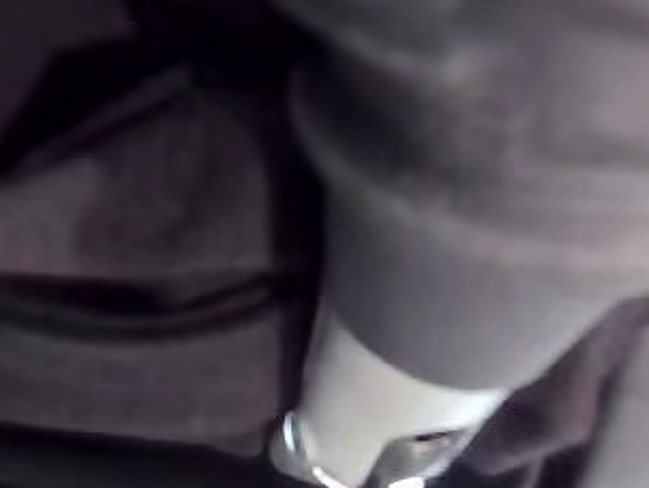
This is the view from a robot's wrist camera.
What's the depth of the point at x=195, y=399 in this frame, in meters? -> Around 0.077 meters
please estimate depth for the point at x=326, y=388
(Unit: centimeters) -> Around 7.3 centimeters
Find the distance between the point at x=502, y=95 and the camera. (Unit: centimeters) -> Around 4.9 centimeters
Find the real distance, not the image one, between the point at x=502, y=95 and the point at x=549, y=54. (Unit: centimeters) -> Around 0.8 centimeters
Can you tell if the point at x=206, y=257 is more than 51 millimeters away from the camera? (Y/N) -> Y
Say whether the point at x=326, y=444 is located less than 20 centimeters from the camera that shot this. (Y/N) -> Y
